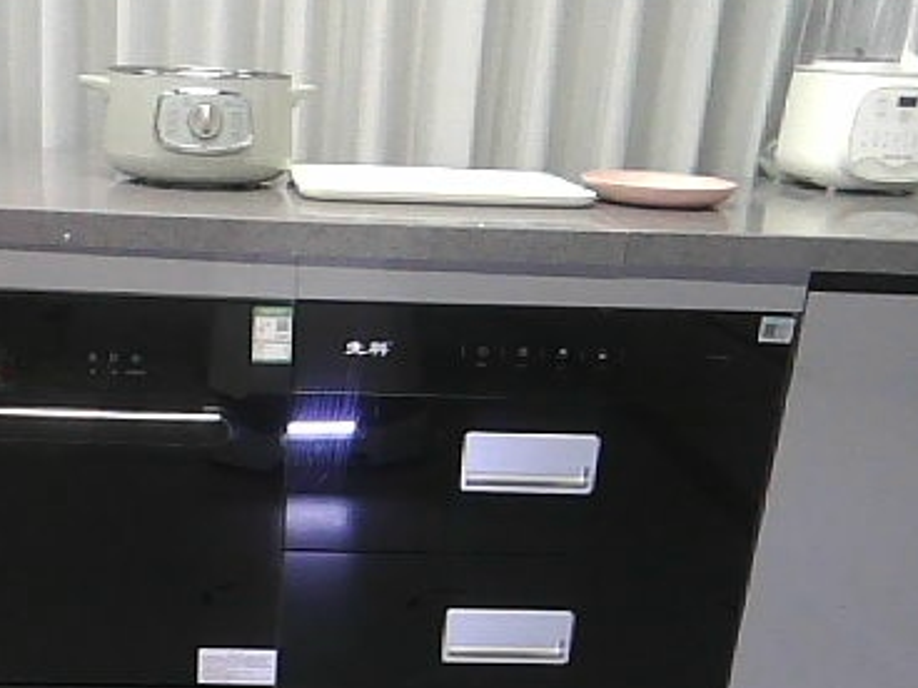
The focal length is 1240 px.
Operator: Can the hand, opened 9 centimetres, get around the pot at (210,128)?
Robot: nope
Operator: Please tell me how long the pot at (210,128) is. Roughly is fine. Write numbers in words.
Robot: twenty-four centimetres
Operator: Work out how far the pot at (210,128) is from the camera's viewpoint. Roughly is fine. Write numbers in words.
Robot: one hundred sixty-one centimetres
